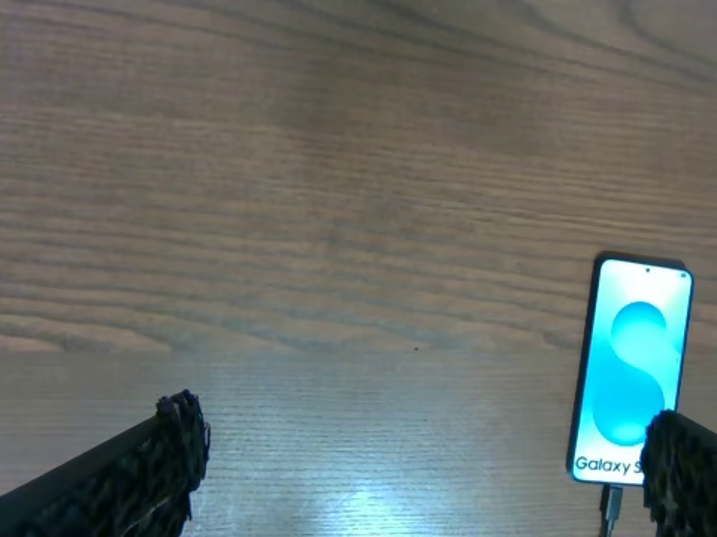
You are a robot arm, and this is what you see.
tool tip to the phone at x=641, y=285 = 0.292 metres.
